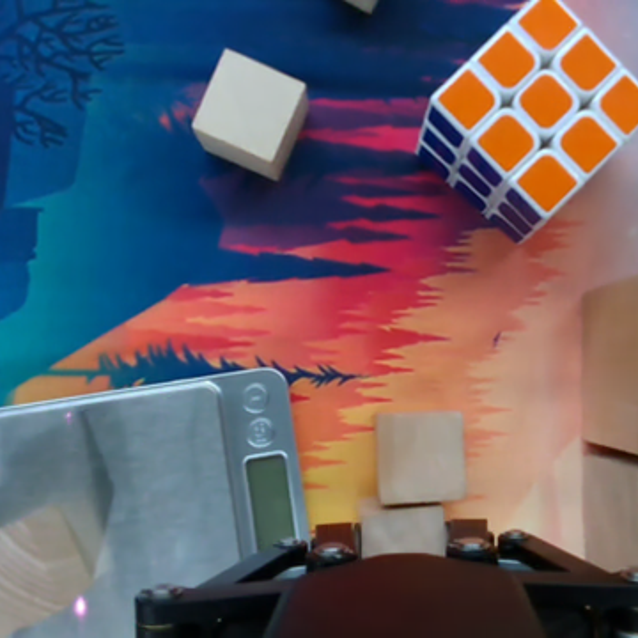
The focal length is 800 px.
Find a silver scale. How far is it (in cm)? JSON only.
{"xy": [135, 477], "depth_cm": 28.3}
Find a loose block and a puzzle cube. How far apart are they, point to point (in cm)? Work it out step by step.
Loose block: at (252, 112), depth ≈ 27.9 cm
Puzzle cube: at (541, 110), depth ≈ 26.2 cm
Difference in the image plane ≈ 9.8 cm
Depth difference = 27.9 - 26.2 = 1.7 cm
Total distance = sqrt(difference in the image plane^2 + depth difference^2) = sqrt(9.8^2 + 1.7^2) = 9.9 cm
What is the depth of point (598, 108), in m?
0.263
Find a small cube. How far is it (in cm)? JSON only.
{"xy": [401, 527], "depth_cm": 27.1}
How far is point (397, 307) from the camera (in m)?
0.309
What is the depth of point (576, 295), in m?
0.315
